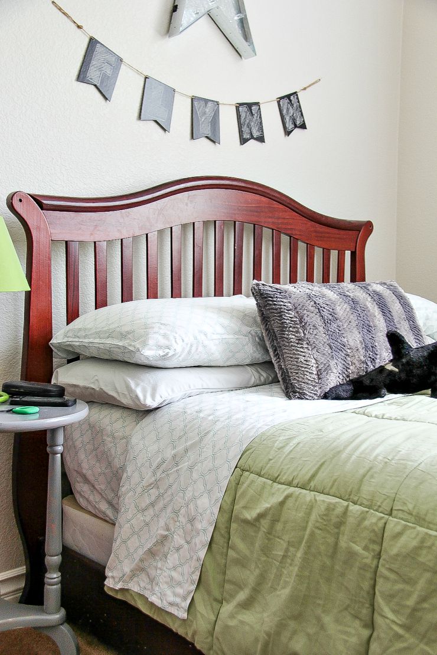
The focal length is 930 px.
Q1. Distance of the gray patterned pillow near (331, 330) relative to the white pillow near (153, 381)?
A1. 0.52 metres

Q2. What's the depth of the gray patterned pillow near (331, 330) in this frame?
A2. 2.55 metres

Q3. nearer the camera? the cherry wood headboard near (149, 222) or the white pillow near (153, 381)
A3. the white pillow

